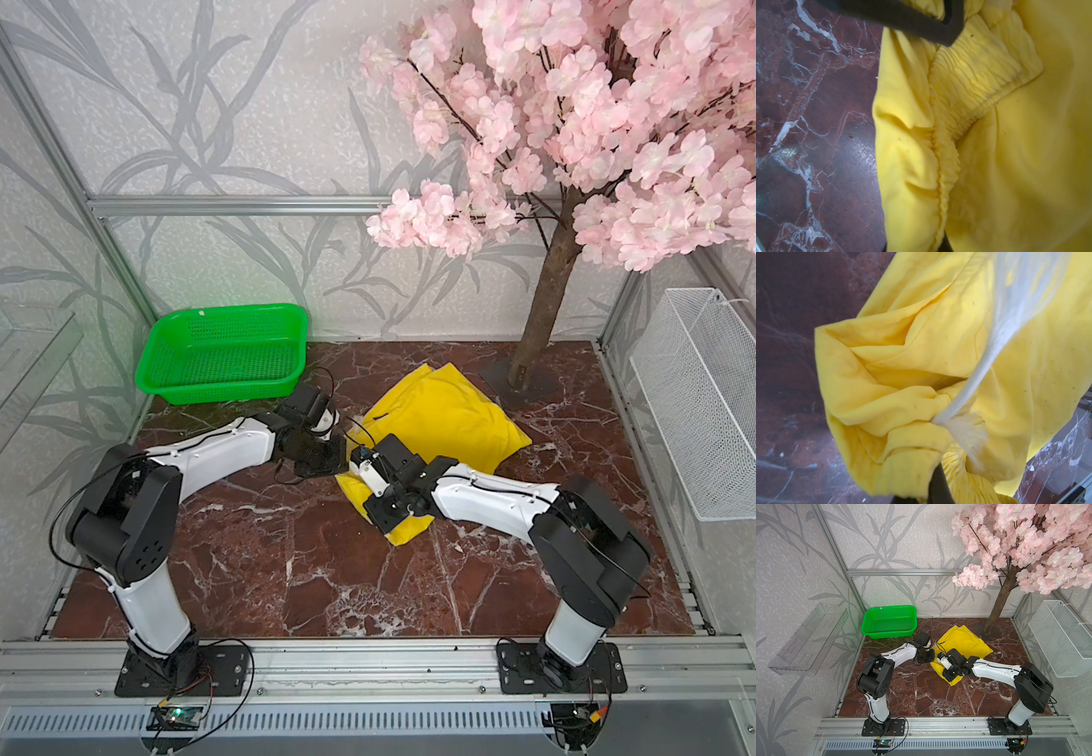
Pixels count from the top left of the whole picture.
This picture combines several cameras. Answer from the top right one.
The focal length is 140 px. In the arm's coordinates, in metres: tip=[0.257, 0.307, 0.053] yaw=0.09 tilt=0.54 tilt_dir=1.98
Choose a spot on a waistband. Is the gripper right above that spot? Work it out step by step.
Waistband: pixel (980, 72)
Where the gripper would land: (926, 183)
Gap right in the picture ≈ 0.043 m
Gap up in the picture ≈ 0.088 m
Picture right, in the arm's axes = (cos(yaw), sin(yaw)) = (cos(0.09), sin(0.09)) = (0.996, 0.090)
Picture up, in the arm's axes = (-sin(yaw), cos(yaw)) = (-0.090, 0.996)
Move = gap right × picture right + gap up × picture up = 0.043 × (0.996, 0.090) + 0.088 × (-0.090, 0.996) = (0.035, 0.092) m
Goal = tip + move = (0.257, 0.307) + (0.035, 0.092) = (0.292, 0.399) m
Length of the move = √(0.035² + 0.092²) = 0.098 m
Lined up (within 0.02 m)? 0.098 ≥ 0.02, so no
